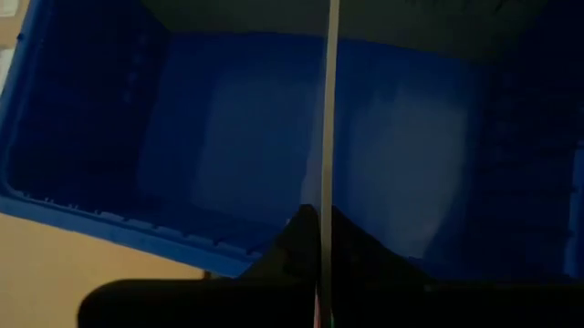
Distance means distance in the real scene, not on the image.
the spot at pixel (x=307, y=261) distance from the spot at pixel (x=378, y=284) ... 0.6 in
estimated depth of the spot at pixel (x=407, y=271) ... 2.4 in
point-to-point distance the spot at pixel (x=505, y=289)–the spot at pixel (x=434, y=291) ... 0.3 in
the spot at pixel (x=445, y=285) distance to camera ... 1.4 in
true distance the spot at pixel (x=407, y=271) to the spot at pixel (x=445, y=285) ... 1.1 in
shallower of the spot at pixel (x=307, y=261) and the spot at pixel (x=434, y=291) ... the spot at pixel (x=434, y=291)
